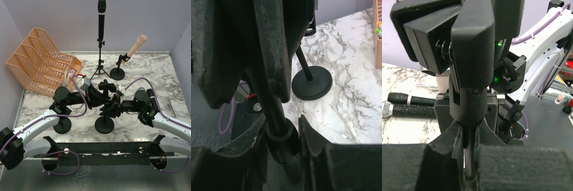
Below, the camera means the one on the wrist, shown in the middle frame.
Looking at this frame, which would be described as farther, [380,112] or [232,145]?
[380,112]

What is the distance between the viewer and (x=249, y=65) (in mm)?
61

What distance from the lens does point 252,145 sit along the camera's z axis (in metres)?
0.079

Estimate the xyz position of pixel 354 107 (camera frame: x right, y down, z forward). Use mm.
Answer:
(155, 27, 363)

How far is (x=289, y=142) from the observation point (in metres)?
0.108

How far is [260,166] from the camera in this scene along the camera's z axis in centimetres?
8.4

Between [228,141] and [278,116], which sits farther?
[228,141]

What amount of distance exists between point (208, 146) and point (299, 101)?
27.4 cm

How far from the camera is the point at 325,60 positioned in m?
0.486

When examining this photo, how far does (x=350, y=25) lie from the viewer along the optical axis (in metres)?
0.543

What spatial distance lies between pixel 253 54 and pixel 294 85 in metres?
0.393

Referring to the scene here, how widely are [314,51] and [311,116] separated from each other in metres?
0.239

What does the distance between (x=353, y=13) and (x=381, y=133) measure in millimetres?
512

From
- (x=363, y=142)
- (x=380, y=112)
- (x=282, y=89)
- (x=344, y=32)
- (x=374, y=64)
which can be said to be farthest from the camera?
(x=344, y=32)

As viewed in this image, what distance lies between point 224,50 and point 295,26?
53 mm

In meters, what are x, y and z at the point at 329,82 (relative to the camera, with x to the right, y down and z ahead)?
(0.110, -0.033, 0.414)

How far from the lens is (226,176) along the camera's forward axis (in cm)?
5.1

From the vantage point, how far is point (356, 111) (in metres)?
0.355

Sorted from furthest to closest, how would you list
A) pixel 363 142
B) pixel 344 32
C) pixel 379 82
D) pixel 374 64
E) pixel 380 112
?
pixel 344 32 > pixel 374 64 > pixel 379 82 > pixel 380 112 > pixel 363 142

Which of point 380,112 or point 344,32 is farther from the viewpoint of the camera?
point 344,32

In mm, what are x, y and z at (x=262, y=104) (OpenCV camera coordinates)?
(-12, 4, 84)

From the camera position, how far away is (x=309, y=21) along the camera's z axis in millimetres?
106

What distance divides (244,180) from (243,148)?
1.5 cm
